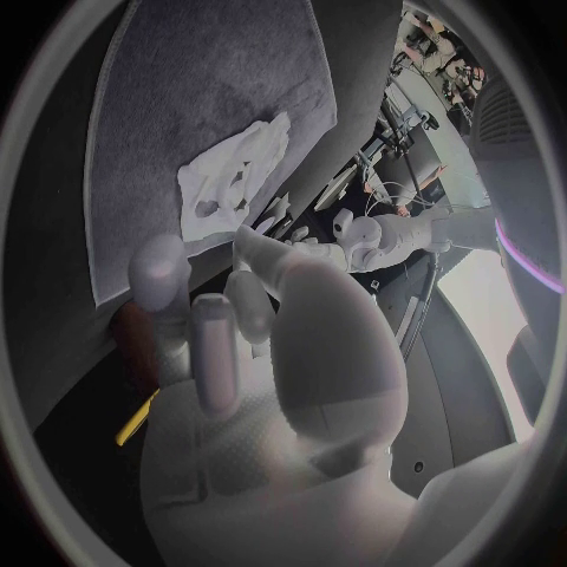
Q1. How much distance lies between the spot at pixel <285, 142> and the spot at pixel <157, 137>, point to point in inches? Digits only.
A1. 6.9

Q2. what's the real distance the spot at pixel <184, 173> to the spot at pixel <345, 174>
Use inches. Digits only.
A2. 58.0

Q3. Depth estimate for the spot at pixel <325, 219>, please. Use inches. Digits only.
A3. 93.1

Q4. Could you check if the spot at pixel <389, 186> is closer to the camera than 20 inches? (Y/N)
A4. N

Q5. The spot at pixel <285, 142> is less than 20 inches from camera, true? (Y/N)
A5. Y

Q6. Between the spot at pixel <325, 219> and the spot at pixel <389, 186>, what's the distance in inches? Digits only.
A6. 56.2

